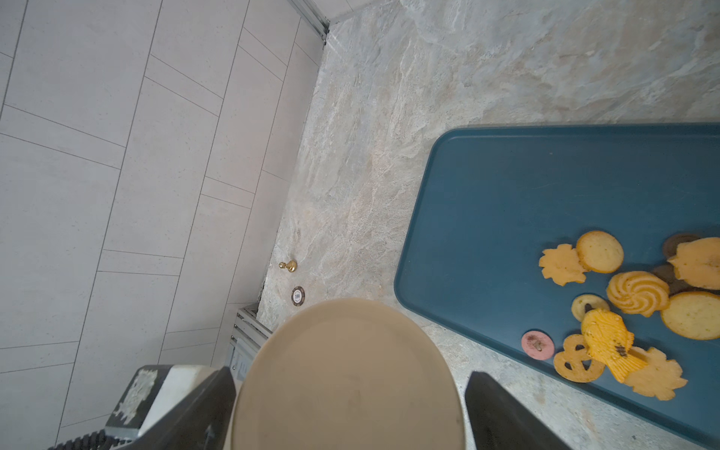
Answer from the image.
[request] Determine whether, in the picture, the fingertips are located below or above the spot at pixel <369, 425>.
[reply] above
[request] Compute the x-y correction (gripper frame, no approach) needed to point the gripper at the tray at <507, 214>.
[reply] right 211 mm, then down 36 mm
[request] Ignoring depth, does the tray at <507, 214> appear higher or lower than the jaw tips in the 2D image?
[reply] higher
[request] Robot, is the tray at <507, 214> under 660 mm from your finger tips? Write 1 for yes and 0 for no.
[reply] 1
